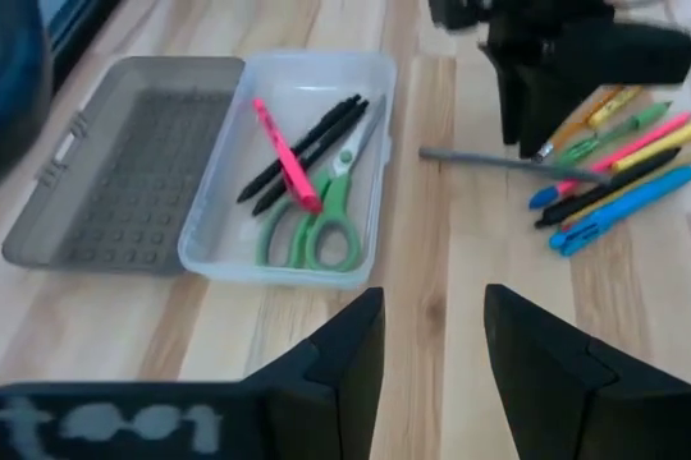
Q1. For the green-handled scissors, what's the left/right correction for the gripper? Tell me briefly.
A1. Close to 6.7 cm to the left.

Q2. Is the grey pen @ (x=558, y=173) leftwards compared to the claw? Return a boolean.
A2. False

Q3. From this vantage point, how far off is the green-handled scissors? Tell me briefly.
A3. 33.3 cm from the camera.

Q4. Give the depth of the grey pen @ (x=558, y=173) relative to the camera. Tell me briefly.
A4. Roughly 32.5 cm.

